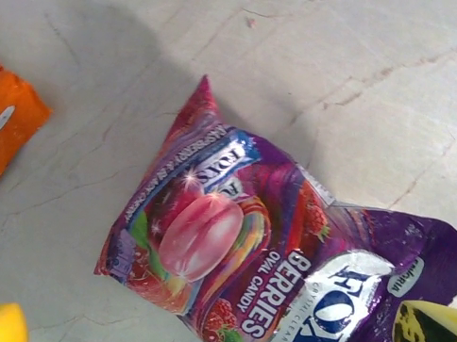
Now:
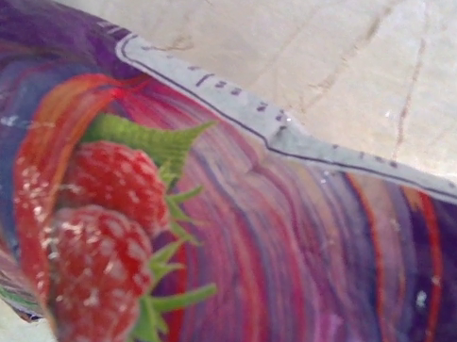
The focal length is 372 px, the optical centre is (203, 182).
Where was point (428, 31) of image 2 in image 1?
[319, 125]
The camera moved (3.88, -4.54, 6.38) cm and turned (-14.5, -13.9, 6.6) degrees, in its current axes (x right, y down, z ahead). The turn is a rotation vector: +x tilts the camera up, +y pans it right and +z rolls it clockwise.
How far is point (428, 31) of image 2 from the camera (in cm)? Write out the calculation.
In image 1: (319, 125)
Lens distortion: small
With the camera's turn undone = (319, 125) rotated by (14.5, 13.9, -6.6) degrees = (429, -14)
Parallax in y = -14 − 31 = -45 px
Pixels from centre = -14 − 182 = -196 px
Depth = (focal length × move down − pixels from centre × move ahead) / parallax = (372 × (-4.54) − (-196) × 6.38) / (-45) = (-1688.88 − (-1250.48)) / (-45) = -438.4 / (-45) = 9.7 cm
